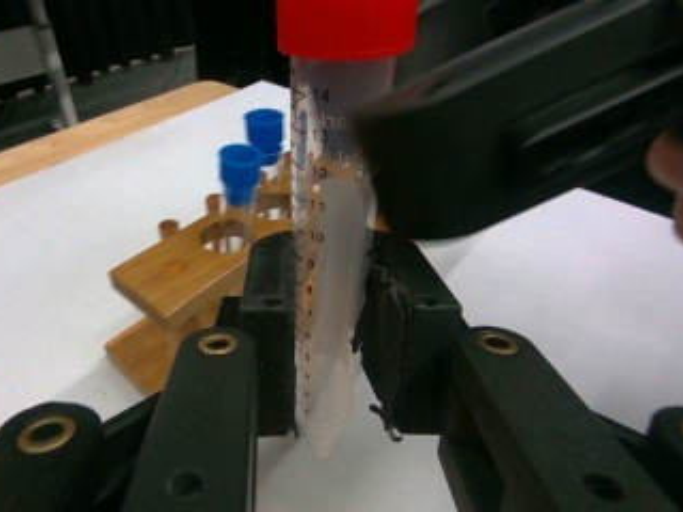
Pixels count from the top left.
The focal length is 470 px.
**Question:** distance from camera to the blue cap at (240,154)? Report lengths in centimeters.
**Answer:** Approximately 17.4 centimeters.

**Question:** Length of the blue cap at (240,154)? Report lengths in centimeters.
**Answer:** Approximately 2.3 centimeters.

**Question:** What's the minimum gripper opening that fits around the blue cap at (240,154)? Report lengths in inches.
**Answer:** Approximately 0.6 inches.

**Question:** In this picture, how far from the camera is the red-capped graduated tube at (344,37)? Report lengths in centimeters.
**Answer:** Approximately 6.2 centimeters.

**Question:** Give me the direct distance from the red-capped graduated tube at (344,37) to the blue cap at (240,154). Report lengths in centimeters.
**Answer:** Approximately 11.5 centimeters.

